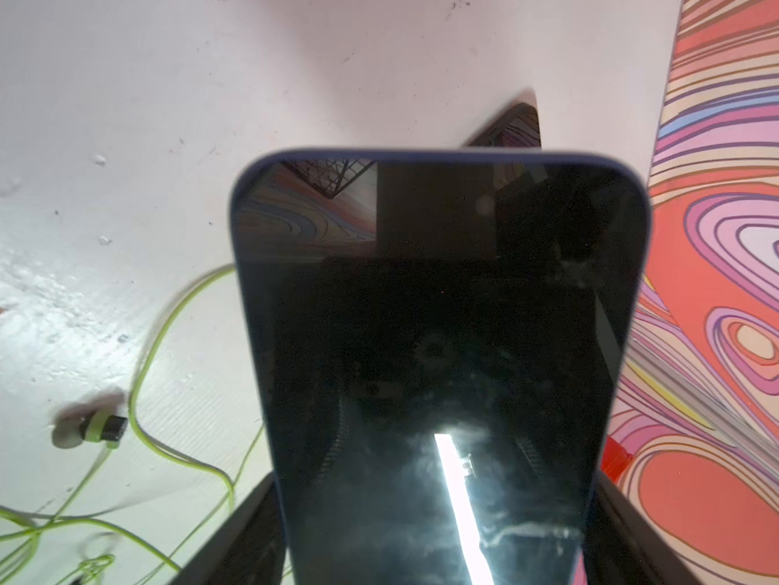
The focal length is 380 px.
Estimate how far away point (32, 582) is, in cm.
20.3
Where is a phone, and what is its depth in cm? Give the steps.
Location: (438, 276)
Edges: (258, 388), (614, 388)
Apparent size = 614 - 258 = 356 px
Actual size: about 7.0 cm
Distance from the camera = focal length * actual size / apparent size = 380 * 7.0 / 356 = 7.5 cm
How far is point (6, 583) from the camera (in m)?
0.193
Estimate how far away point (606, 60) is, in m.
0.271
